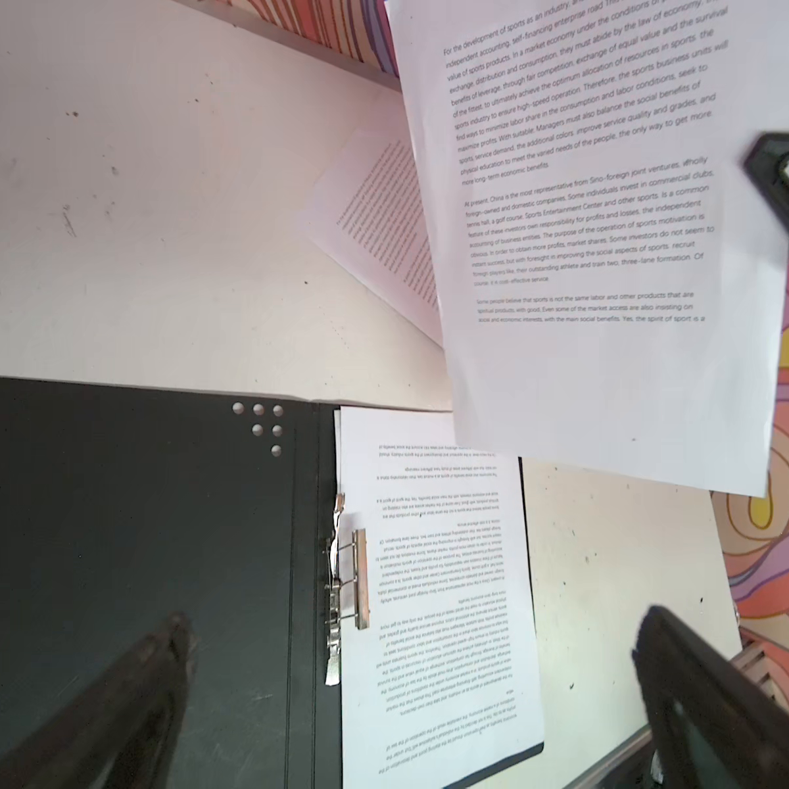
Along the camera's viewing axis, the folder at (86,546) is 0.277 m out.
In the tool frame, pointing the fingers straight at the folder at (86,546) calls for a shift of 0.203 m left and 0.120 m down.
